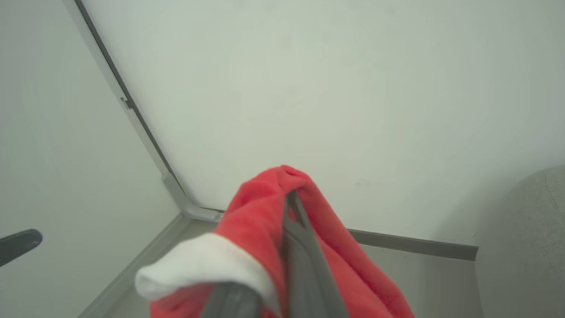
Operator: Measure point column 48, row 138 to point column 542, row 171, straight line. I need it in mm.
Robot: A string stretched from point column 48, row 138 to point column 542, row 171 would measure 973 mm.
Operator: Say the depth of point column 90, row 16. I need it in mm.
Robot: Along the camera's viewing axis, point column 90, row 16 is 654 mm out.
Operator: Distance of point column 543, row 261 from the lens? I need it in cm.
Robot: Point column 543, row 261 appears at a camera distance of 23.7 cm.
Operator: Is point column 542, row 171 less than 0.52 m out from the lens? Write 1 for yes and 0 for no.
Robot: 1
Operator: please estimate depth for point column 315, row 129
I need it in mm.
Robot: Seen from the camera, point column 315, row 129 lies at a depth of 545 mm.
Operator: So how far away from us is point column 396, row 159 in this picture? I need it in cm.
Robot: The depth of point column 396, row 159 is 49.7 cm.
